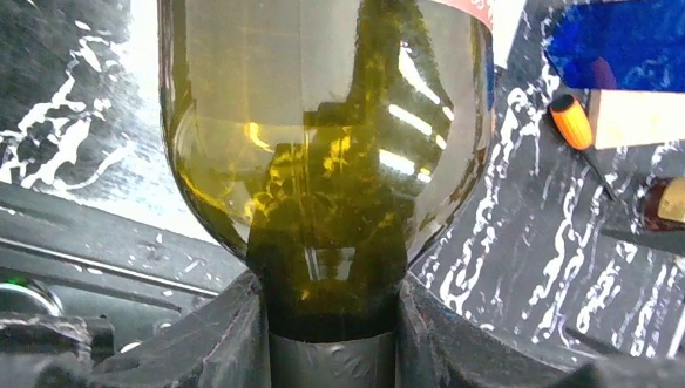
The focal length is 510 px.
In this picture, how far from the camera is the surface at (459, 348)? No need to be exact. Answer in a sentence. It's 8 centimeters away.
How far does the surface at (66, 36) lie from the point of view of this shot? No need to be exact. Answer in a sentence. That's 26 centimeters.
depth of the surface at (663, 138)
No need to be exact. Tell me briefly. 60 centimeters or so.
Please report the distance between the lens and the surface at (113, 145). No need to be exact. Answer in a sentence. The depth is 29 centimeters.
